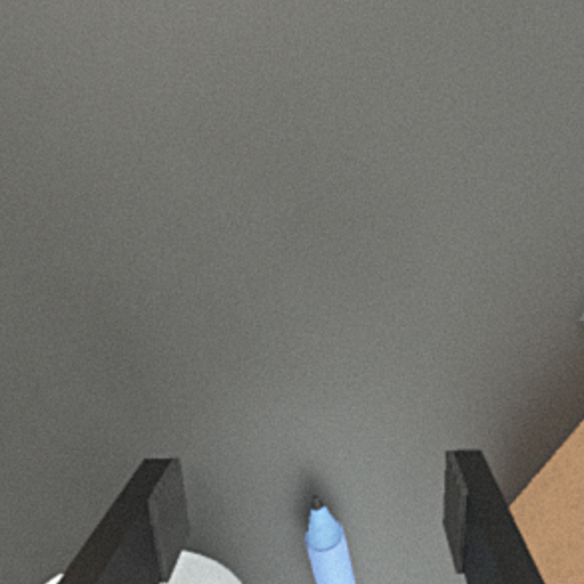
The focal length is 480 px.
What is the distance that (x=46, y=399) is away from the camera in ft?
0.50

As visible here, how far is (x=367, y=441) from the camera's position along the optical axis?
17.3cm

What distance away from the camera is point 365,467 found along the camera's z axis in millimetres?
176

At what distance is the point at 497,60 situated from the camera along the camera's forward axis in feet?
0.45

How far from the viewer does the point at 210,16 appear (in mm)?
126

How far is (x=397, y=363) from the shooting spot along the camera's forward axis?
16.5cm

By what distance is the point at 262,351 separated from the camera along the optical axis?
156 millimetres

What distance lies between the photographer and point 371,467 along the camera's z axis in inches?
6.97
